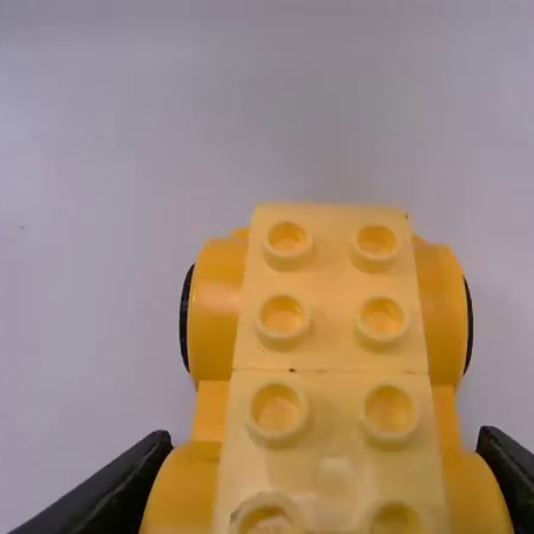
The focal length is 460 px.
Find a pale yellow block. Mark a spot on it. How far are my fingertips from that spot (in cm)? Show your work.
Where the fingertips would meet: pixel (326, 455), depth ≈ 9.5 cm
Pale yellow block: pixel (317, 462), depth ≈ 6.4 cm
Forward = object depth - fingertip depth = 6.4 - 9.5 = -3.1 cm
Right of the fingertips ≈ -0.1 cm
Down from the fingertips ≈ -1.0 cm
Straight-line distance = √(forward² + right² + down²) = √((-3.1)² + (-0.1)² + (-1.0)²) = 3.3 cm
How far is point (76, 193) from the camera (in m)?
0.149
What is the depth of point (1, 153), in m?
0.159
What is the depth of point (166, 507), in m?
0.068
